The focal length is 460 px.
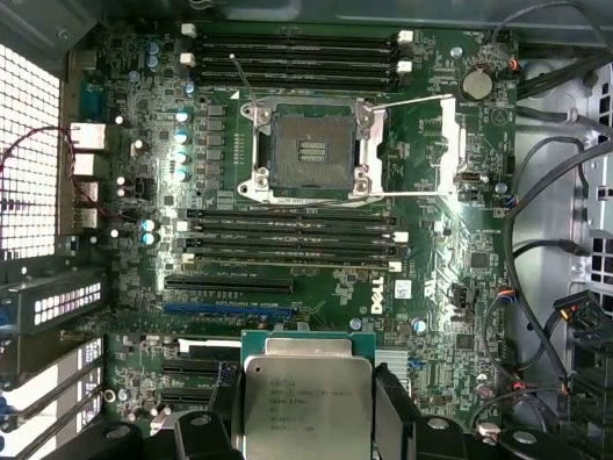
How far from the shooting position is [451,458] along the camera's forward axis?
3.65 inches

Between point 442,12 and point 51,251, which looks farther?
point 442,12

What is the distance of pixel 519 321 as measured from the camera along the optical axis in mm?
345

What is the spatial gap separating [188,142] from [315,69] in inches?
4.06

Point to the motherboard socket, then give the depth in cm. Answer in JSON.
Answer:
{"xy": [310, 149], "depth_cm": 32.5}

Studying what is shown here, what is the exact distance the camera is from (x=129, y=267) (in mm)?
325

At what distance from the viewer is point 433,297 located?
1.088 feet

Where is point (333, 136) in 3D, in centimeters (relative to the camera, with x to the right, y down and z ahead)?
(1.9, -6.6, 32.5)

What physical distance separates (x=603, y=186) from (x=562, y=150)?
0.349ft

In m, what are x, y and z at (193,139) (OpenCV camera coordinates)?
(-0.081, -0.064, 0.323)

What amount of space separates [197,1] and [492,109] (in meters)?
0.22

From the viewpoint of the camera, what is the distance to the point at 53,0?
0.23 meters

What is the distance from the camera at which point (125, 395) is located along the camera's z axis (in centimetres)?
32.4

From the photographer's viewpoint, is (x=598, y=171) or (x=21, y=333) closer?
(x=21, y=333)

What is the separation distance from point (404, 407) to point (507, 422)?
0.852ft

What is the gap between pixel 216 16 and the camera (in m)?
0.32

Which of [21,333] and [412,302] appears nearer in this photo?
[21,333]

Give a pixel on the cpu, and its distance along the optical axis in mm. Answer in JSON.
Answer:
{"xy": [309, 409], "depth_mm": 152}

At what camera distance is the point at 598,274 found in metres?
0.33
